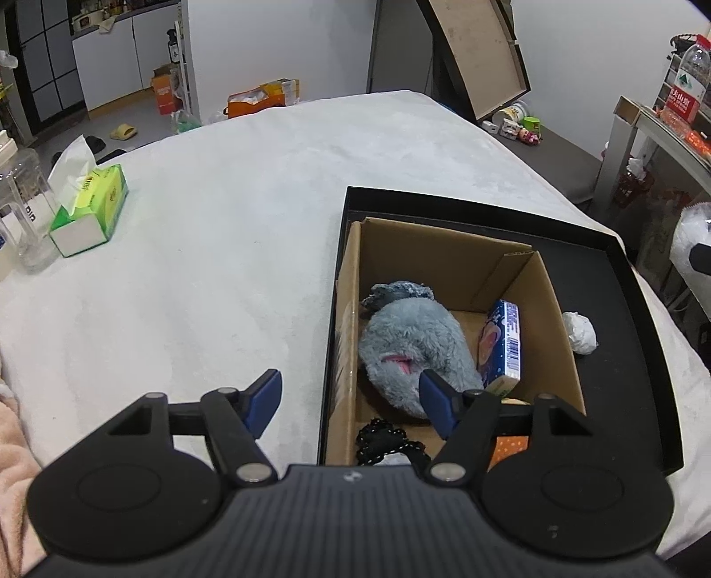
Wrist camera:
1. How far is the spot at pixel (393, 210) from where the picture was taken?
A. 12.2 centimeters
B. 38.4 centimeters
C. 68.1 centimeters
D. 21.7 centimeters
B.
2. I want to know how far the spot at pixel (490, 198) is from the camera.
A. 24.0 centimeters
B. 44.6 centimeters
B.
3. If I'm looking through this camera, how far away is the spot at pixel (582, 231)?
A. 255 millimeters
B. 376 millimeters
B.
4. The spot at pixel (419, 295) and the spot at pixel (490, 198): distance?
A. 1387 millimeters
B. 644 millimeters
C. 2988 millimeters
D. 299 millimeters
D.
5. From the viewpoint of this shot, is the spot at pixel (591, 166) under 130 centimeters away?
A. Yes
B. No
A.
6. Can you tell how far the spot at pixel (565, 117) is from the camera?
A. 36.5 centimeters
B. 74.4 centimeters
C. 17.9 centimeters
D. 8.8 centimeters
B.
